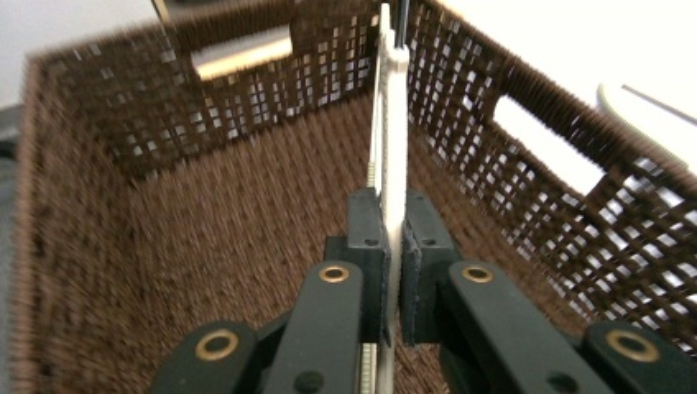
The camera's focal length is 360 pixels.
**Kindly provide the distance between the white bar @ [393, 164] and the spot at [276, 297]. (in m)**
0.180 m

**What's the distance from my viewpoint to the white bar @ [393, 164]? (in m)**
0.091 m

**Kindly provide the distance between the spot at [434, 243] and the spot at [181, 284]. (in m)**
0.220 m

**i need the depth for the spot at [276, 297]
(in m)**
0.242 m

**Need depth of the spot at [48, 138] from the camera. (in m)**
0.183 m

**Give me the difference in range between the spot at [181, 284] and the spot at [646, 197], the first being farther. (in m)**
0.076 m

